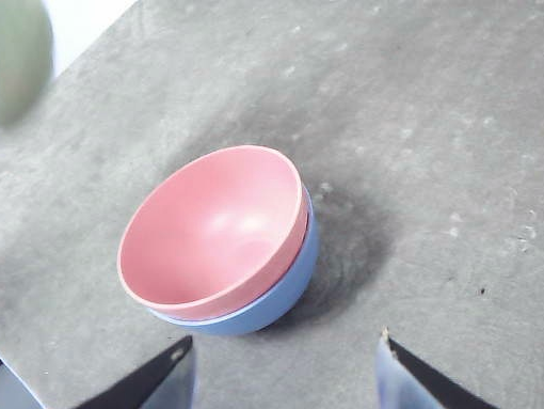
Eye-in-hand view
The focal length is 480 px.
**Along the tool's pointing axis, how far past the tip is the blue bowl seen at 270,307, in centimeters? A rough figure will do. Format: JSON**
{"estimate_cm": 16}

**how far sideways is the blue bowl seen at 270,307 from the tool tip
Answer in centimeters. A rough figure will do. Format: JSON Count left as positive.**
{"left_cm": 1}

